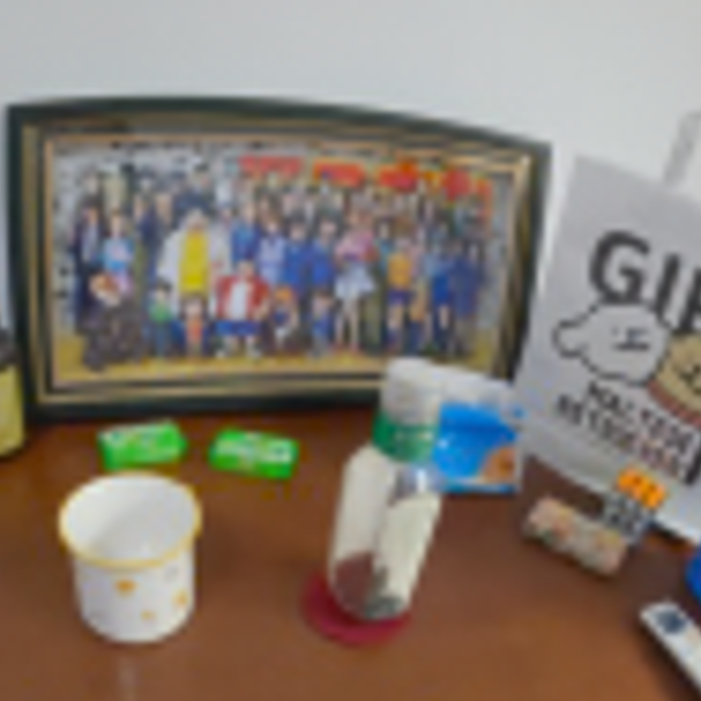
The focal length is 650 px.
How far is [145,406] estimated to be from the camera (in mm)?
674

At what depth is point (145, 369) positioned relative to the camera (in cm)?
67.1

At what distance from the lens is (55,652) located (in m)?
0.388

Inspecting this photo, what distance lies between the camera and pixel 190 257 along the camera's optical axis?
0.657 metres

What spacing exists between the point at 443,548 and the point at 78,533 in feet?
1.055

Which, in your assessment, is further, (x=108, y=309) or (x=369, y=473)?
(x=108, y=309)

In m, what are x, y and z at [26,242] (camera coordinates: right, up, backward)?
(-0.309, 0.119, -0.578)

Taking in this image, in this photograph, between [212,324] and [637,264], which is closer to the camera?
[637,264]

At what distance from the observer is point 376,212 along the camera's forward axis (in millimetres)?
716

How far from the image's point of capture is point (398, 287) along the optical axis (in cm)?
74.7

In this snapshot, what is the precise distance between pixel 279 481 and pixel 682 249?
1.526 feet

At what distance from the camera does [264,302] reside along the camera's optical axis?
27.38 inches

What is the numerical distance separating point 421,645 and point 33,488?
376mm

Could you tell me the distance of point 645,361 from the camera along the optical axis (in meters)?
0.630

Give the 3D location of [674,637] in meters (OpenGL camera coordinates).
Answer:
(0.293, -0.229, -0.477)

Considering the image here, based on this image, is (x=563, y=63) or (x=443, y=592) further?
(x=563, y=63)

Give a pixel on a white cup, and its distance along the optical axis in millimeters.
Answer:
(137,563), 372 millimeters

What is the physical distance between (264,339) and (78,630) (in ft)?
1.245

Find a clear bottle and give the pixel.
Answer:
[384, 503]
